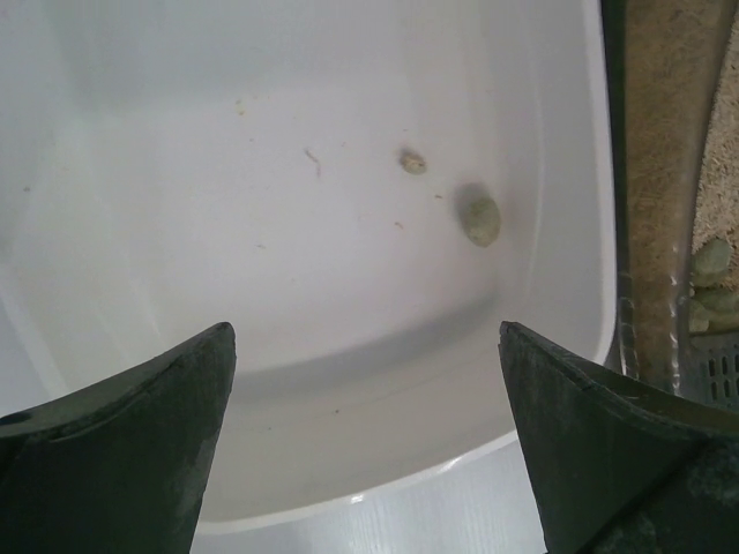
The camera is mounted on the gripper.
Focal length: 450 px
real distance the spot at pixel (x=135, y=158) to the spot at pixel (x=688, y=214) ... 29.8 cm.
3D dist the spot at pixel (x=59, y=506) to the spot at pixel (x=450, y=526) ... 34.2 cm.
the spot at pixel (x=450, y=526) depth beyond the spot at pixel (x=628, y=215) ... 9.9 cm.
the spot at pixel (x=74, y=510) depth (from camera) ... 7.0 cm.
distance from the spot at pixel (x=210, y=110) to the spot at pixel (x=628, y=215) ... 24.1 cm.
